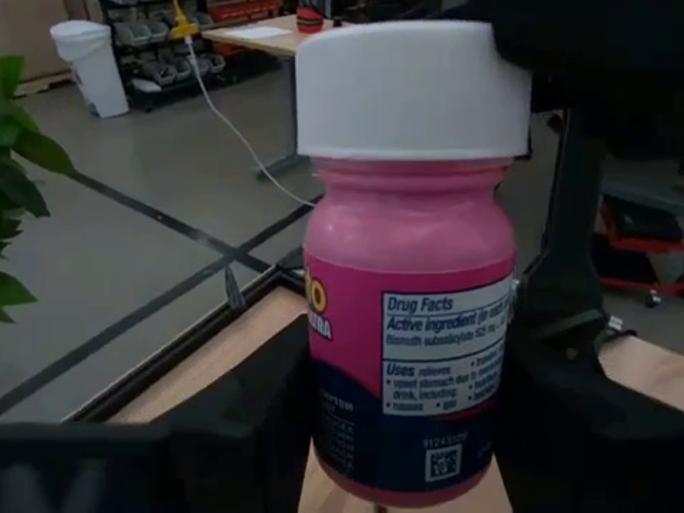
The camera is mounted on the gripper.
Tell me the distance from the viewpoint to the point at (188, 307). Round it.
77 inches
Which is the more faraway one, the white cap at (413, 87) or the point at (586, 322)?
the point at (586, 322)
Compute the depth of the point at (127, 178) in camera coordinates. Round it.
113 inches
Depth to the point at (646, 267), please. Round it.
76 inches
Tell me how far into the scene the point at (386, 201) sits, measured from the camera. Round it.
3 inches
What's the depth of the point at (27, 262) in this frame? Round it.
86 inches
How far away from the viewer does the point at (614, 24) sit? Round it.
2 inches
